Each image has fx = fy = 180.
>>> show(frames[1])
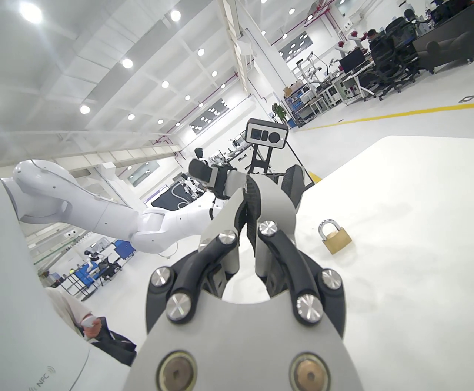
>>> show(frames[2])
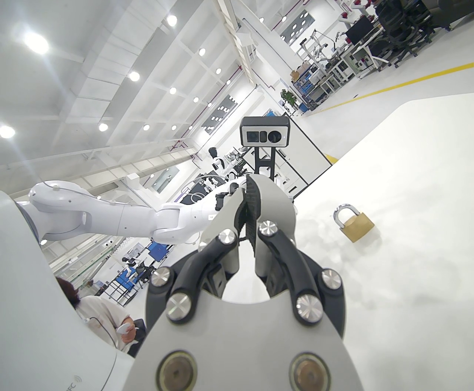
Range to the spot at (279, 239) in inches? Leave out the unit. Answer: 3
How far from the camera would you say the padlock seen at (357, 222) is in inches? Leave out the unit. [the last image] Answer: 11
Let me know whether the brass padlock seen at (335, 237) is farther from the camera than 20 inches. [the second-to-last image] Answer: nope
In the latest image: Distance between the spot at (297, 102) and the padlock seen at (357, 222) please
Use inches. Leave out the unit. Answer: 254
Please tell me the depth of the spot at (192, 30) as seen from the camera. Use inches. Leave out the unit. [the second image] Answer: 138
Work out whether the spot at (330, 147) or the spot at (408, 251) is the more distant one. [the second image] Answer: spot at (330, 147)
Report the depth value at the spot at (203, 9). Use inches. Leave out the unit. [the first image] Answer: 125
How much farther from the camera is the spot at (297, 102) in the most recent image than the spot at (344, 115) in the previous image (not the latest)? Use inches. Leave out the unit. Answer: 70
